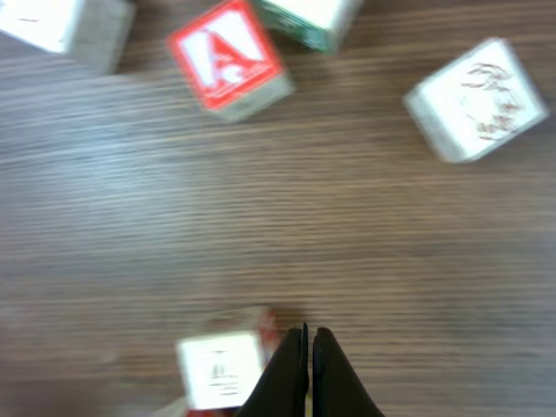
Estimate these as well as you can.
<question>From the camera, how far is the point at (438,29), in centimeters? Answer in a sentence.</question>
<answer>The camera is separated from the point at (438,29) by 14.5cm.</answer>
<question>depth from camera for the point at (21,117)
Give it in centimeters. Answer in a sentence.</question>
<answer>The range from the camera to the point at (21,117) is 18.0cm.</answer>
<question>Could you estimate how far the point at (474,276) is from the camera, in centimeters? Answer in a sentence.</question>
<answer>The point at (474,276) has a depth from the camera of 15.4cm.</answer>
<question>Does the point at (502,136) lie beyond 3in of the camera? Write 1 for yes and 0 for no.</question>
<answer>1</answer>
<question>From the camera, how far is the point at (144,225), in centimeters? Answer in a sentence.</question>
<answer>In this image, the depth of the point at (144,225) is roughly 17.6cm.</answer>
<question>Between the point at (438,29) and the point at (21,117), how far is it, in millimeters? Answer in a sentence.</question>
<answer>From the point at (21,117) to the point at (438,29) it is 186mm.</answer>
